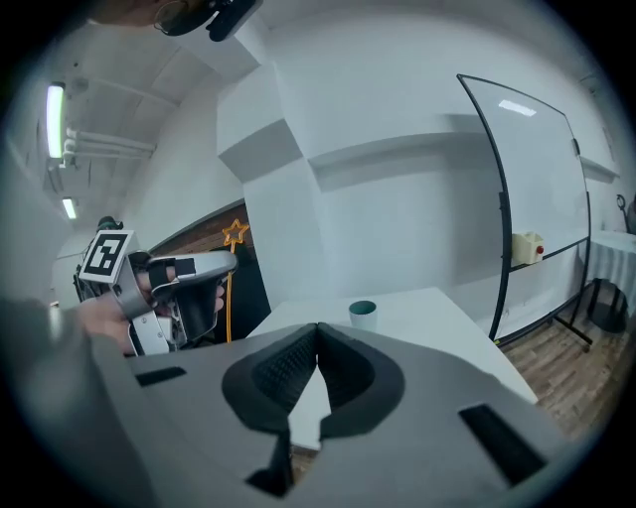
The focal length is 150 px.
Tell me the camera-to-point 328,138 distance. 24.5 inches
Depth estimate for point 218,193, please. 35.7 inches
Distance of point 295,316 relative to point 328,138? 33.2 inches
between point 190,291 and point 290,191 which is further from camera point 290,191
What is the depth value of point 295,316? 24.4 inches
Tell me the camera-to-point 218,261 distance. 6.5 inches
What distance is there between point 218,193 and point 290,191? 24.5 inches
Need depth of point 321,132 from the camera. 24.5 inches
